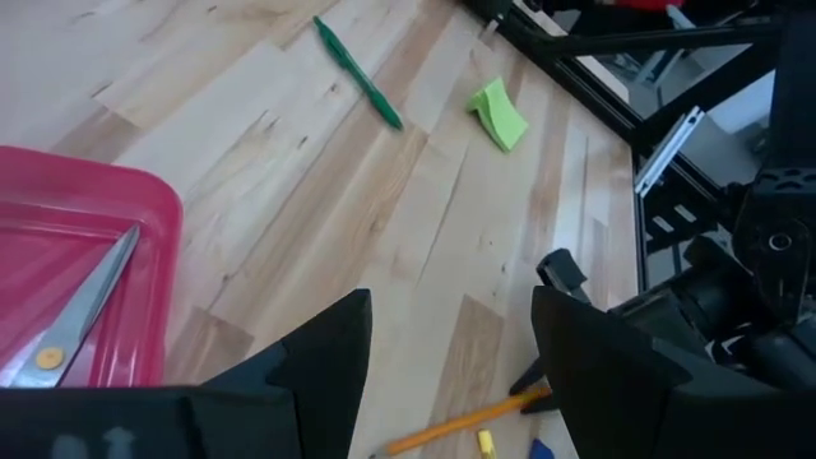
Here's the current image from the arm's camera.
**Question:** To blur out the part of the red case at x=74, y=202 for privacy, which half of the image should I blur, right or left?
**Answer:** left

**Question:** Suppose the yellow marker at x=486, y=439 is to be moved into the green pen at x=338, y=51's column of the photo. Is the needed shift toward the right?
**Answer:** no

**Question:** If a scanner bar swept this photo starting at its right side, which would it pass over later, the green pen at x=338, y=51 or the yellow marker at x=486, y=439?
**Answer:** the green pen

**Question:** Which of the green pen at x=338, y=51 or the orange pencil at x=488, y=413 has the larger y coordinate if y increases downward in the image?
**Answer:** the orange pencil

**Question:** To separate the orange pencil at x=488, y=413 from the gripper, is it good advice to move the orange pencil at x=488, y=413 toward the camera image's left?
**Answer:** no

